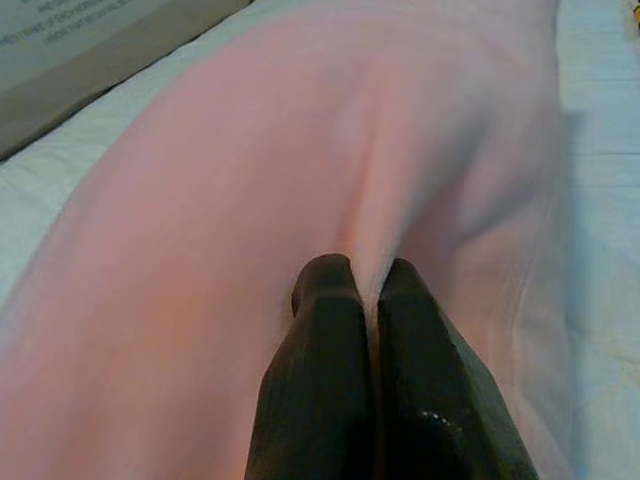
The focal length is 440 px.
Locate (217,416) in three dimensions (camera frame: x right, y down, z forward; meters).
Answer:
(-0.019, 0.033, 0.082)

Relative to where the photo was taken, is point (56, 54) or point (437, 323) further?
point (56, 54)

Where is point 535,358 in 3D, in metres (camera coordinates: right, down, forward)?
(0.071, 0.039, 0.145)

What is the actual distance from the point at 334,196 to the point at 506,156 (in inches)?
2.33

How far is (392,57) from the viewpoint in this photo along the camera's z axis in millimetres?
148

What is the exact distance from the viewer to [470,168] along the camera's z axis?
123 mm

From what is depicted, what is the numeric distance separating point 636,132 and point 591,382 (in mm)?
208

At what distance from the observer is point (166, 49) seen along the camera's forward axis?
0.908 m

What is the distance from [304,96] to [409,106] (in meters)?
0.032

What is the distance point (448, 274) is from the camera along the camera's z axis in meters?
0.120

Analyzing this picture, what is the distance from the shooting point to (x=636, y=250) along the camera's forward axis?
23.0cm

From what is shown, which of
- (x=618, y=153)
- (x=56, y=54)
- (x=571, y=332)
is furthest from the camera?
(x=56, y=54)

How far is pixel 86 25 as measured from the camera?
78.3 centimetres

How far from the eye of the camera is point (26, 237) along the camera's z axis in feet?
1.435

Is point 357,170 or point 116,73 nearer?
point 357,170

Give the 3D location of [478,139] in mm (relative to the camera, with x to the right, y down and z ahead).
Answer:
(46, -29, 127)

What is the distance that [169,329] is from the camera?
94 millimetres

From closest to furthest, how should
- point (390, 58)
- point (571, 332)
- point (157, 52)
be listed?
point (390, 58), point (571, 332), point (157, 52)

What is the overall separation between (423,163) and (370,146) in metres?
0.015

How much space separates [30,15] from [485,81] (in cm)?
83.1

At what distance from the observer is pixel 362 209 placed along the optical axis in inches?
3.89

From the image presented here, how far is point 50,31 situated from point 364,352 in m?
0.885

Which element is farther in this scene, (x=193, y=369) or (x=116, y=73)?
(x=116, y=73)
